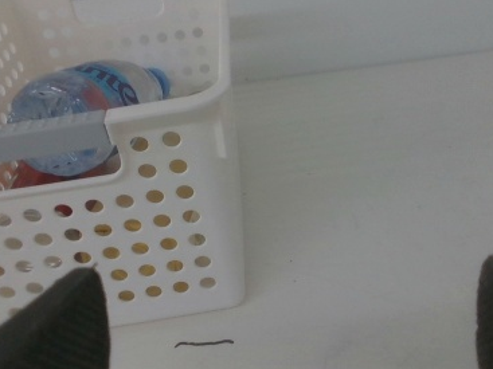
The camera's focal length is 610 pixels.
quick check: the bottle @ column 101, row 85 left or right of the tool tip Confirmed: left.
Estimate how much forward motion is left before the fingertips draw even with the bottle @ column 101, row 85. About 27.6 cm along the axis.
